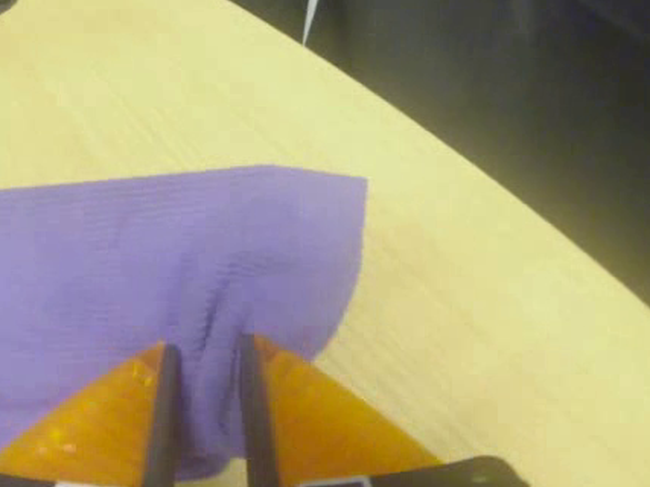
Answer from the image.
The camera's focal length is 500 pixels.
Q: Is the spot at pixel (507,79) more in the foreground than the spot at pixel (114,137)? Reply YES or NO.
A: NO
Q: What is the distance between the spot at pixel (124,122) and the spot at pixel (114,137), measured point to point (centimetres)? Reply in plain English.
A: Looks like 1.1 cm.
Q: Let me know the depth of the spot at pixel (337,425). Report lengths in centimetres. Reply in plain English.
A: 10.3 cm from the camera.
